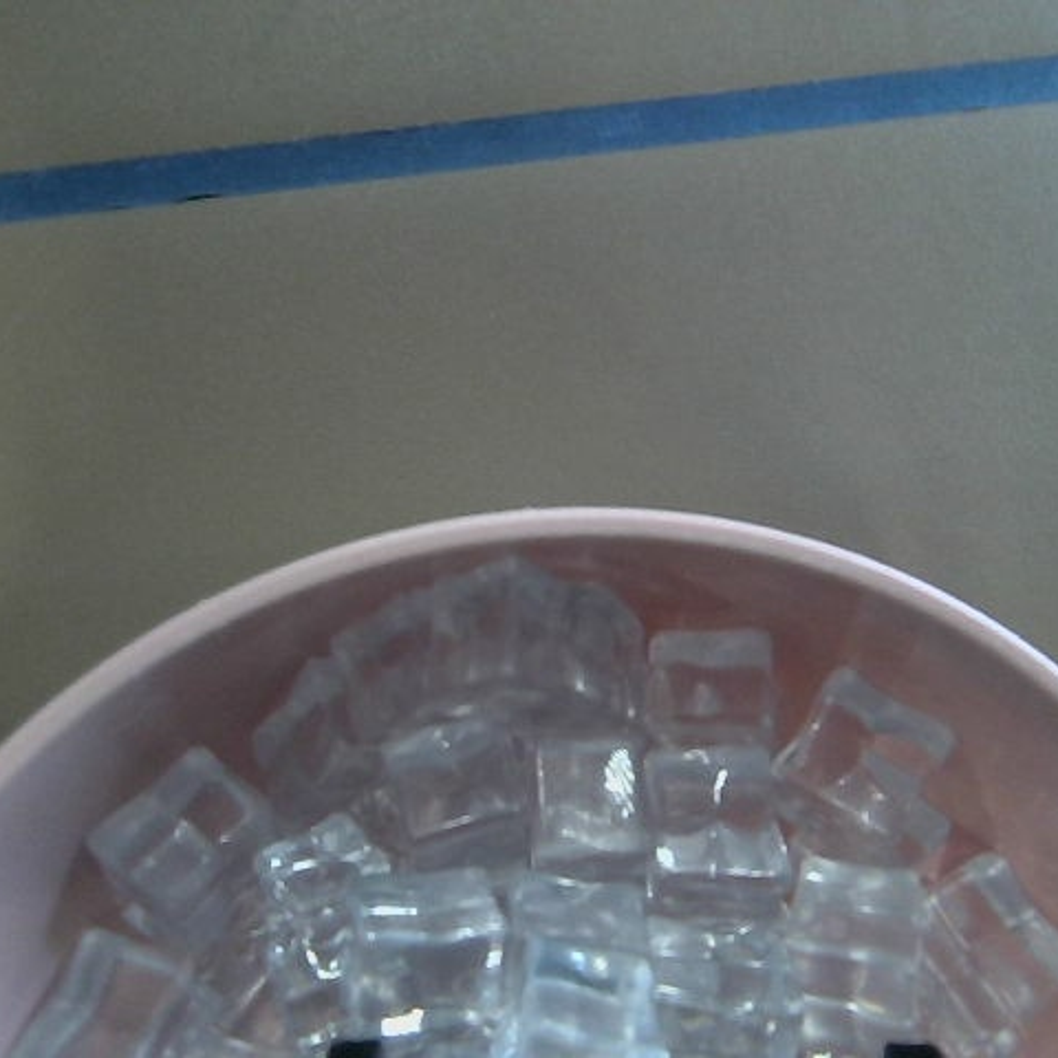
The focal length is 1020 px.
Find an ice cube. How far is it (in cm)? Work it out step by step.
Position in the image: (708, 677)
Endpoints: (646, 687), (774, 687)
Span in pixels = 774 - 646 = 128 px
Physical span ≈ 2.3 cm
Distance = focal length · physical span / span in pixels = 1020 · 2.3 / 128 = 18.3 cm
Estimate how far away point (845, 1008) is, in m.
0.170
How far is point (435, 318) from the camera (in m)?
0.221
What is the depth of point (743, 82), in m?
0.224
